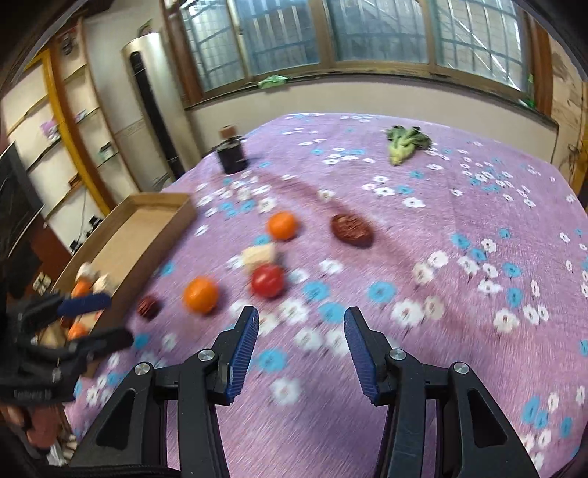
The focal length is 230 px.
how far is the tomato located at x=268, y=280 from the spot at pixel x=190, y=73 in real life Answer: 2.24 metres
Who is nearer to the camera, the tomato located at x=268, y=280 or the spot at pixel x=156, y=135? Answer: the tomato located at x=268, y=280
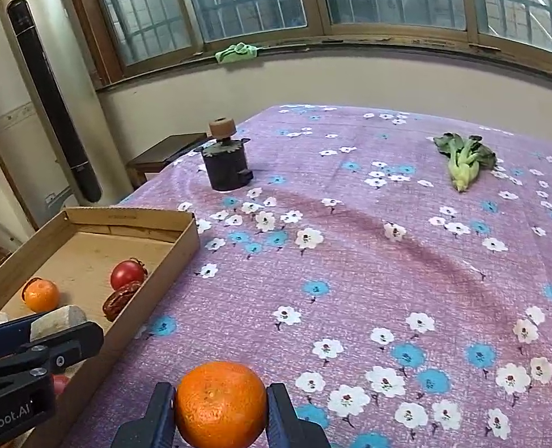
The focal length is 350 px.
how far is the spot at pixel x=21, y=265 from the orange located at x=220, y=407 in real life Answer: 0.37 metres
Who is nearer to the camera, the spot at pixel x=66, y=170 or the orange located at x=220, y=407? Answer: the orange located at x=220, y=407
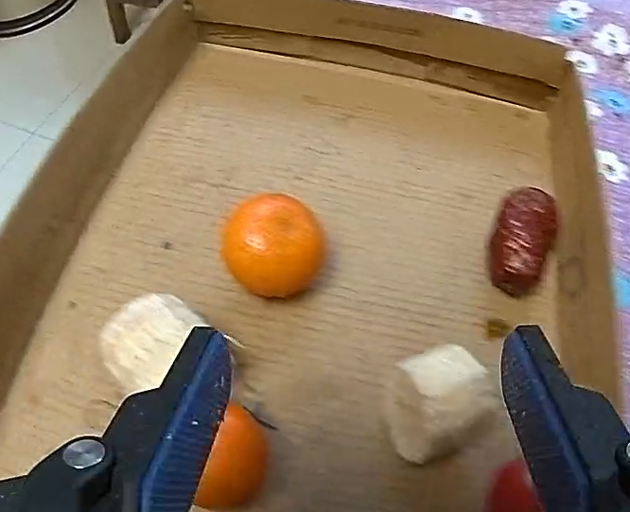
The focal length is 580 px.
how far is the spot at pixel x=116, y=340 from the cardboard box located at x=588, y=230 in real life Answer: 0.17 metres
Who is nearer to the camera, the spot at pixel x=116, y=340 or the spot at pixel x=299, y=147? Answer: the spot at pixel x=116, y=340
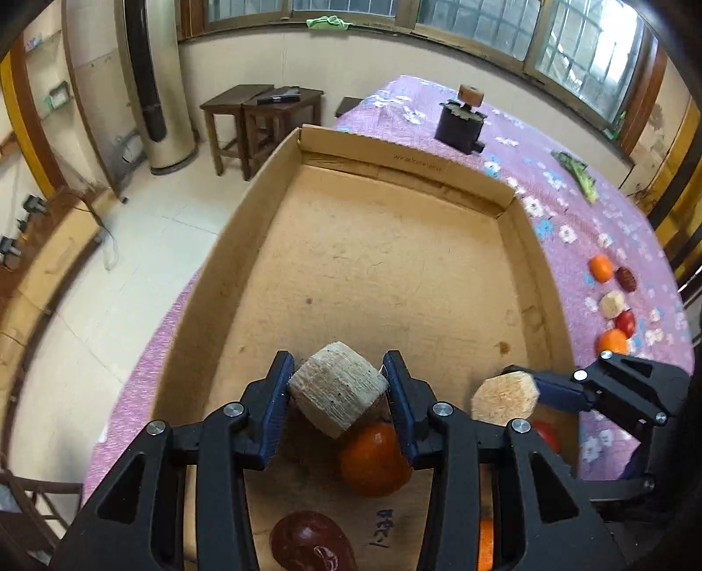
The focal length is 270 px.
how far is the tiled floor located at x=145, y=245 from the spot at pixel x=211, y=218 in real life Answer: 0.38 metres
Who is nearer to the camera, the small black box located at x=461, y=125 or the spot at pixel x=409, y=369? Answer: the spot at pixel x=409, y=369
